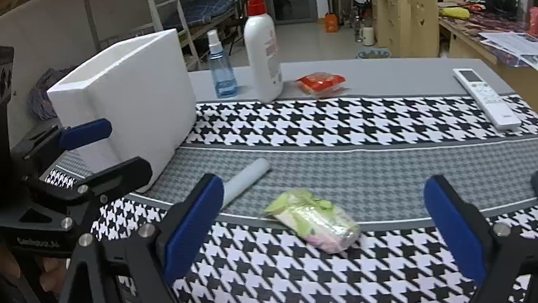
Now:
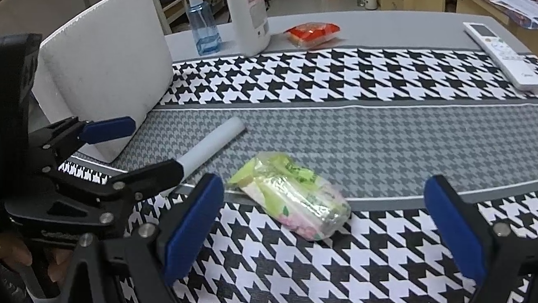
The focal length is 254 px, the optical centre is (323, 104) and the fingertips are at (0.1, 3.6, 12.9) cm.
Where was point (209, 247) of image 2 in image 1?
[247, 262]
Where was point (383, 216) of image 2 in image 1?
[384, 234]
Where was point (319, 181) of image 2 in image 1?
[336, 209]
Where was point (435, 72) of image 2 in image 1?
[426, 118]
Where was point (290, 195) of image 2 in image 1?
[316, 219]
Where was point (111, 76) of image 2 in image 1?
[146, 116]
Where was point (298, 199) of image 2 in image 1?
[322, 222]
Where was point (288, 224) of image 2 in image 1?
[314, 241]
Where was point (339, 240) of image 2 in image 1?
[352, 253]
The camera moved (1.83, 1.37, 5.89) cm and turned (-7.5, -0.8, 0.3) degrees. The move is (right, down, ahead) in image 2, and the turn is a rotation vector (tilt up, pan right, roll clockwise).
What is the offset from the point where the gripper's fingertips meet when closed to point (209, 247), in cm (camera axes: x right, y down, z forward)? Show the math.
Same point in image 1: (247, 262)
Lens distortion: too large to triangulate
Depth ≈ 15.0 cm
Right of the camera ≈ -8.3 cm
Down from the camera ≈ 10.4 cm
Offset = (right, down, depth) − fingertips = (-8.3, 10.4, 15.0) − (0.1, 3.6, 12.9) = (-8.4, 6.8, 2.1) cm
Between the fingers? no
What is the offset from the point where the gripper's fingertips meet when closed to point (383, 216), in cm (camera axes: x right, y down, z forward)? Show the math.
Same point in image 1: (384, 234)
Lens distortion: too large to triangulate
Depth ≈ 16.4 cm
Right of the camera ≈ 4.2 cm
Down from the camera ≈ 7.9 cm
Offset = (right, down, depth) − fingertips = (4.2, 7.9, 16.4) − (0.1, 3.6, 12.9) = (4.1, 4.3, 3.5) cm
Between the fingers? no
